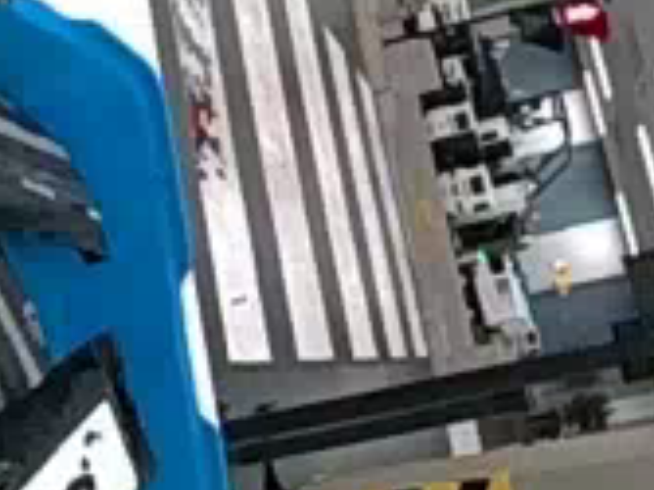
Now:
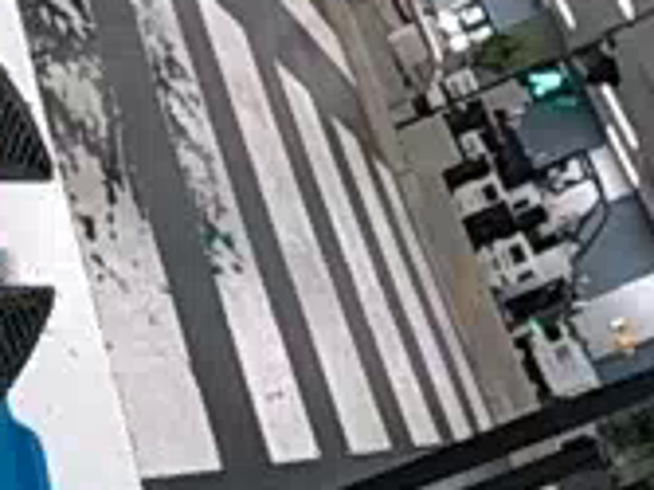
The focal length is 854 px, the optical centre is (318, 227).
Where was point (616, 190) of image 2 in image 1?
[582, 135]
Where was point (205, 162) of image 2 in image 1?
[203, 65]
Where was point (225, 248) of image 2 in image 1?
[211, 153]
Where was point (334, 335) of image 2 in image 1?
[298, 246]
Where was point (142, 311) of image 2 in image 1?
hidden
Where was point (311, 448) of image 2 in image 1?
[264, 352]
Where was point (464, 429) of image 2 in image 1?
[399, 347]
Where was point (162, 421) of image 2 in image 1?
hidden
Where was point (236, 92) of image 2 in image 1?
out of view
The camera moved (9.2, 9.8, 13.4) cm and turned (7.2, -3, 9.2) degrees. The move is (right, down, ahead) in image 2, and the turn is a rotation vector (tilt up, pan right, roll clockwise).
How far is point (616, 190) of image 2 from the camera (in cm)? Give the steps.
Same point in image 1: (582, 135)
Lens distortion: small
Without the rotation = (582, 135) rotated by (-7.2, 3, -9.2) degrees = (619, 197)
Shift in y = 197 - 190 = 7 px, too small to triangulate
Depth by eye ≈ 794.7 cm
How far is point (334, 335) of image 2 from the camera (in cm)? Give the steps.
Same point in image 1: (298, 246)
Lens distortion: small
Without the rotation = (298, 246) rotated by (-7.2, 3, -9.2) degrees = (355, 353)
Shift in x = 355 - 334 = 21 px
Pixels from centre = 355 - 318 = 37 px
Depth = (focal length · move right - pixels from centre · move ahead) / shift = (854 · 9.2 - 37 · 13.4) / 21 = (7856.8 - 495.8) / 21 = 7361 / 21 = 350.5 cm
